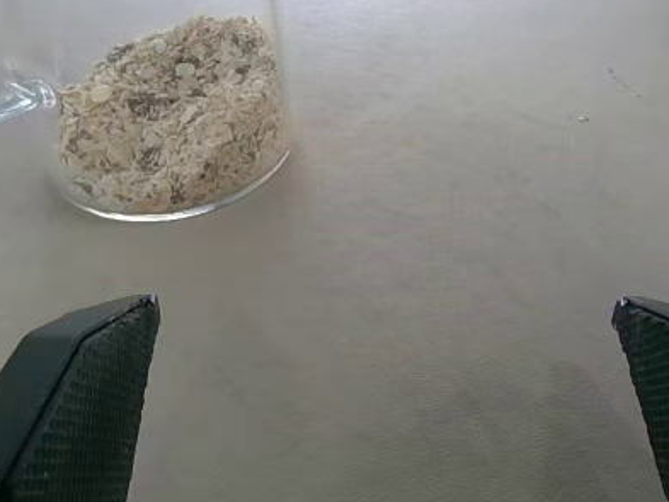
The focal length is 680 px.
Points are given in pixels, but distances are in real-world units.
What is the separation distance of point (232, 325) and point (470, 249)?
0.05m

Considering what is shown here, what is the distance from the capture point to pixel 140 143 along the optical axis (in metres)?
0.15

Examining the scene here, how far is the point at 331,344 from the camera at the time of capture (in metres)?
0.13

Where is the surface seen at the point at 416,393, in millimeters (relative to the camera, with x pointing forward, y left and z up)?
(117, -14, -25)

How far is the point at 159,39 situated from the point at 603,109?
0.362 feet

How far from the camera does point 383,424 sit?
113 mm

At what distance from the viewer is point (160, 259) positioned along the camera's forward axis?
14.9cm

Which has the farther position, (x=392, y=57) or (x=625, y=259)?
(x=392, y=57)

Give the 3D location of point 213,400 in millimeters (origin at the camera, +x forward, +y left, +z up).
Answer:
(118, 21, -27)

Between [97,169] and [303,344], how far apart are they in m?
0.07

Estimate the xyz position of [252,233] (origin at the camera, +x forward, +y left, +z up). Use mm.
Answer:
(152, 18, 4)

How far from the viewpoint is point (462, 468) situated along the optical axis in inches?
4.18

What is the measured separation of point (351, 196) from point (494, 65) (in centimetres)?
6.7

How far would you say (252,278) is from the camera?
0.465ft

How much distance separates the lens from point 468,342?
0.407 ft

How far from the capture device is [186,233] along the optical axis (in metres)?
0.15

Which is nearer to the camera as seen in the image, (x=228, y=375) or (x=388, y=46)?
(x=228, y=375)

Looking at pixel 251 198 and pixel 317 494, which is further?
pixel 251 198

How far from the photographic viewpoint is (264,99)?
0.16 metres

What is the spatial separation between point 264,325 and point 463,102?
88 mm

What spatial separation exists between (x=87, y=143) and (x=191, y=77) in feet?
0.09
